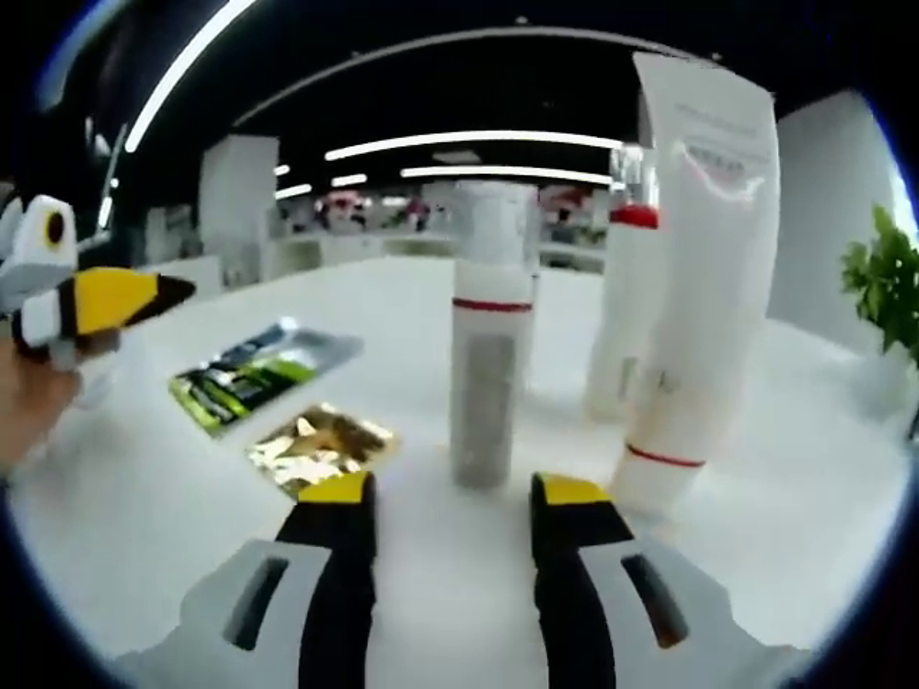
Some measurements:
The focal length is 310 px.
Q1. With y measured upward from the image's bottom edge, which of the tube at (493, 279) or the small gold foil packet at (326, 444) comes first when sorting by y ascending?
A1. The small gold foil packet.

Q2. If the picture were reflected across its vertical centre line, is the tube then to the left or right of the small gold foil packet at (326, 444)?
A2. Left.

Q3. If a visual-servo error is the tube's pixel position minus the small gold foil packet at (326, 444)'s, does the x part of that error point left or right?
A3. Right.

